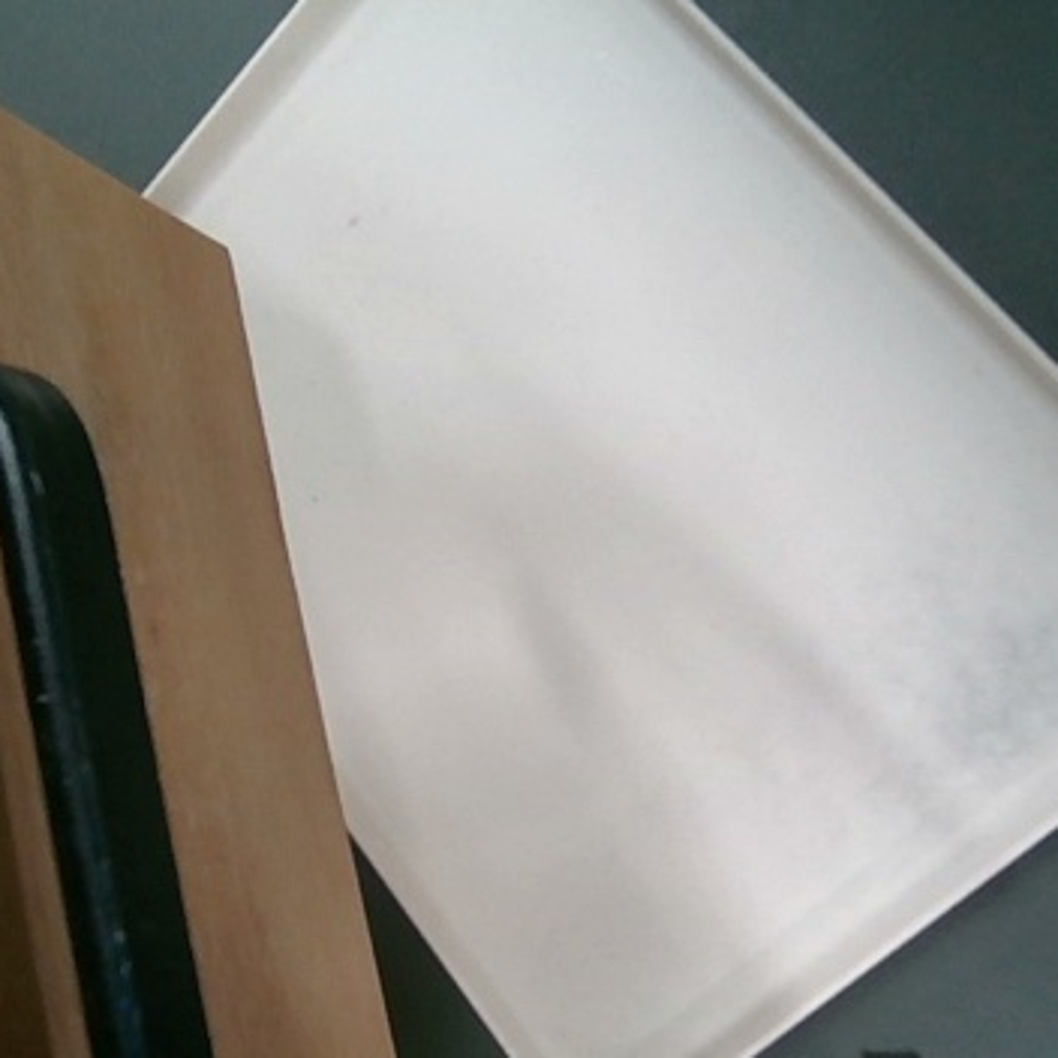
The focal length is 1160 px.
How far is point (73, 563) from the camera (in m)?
0.13
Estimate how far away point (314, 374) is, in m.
0.42
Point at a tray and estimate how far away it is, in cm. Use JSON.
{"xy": [740, 596], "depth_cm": 37.1}
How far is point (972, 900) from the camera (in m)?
0.35
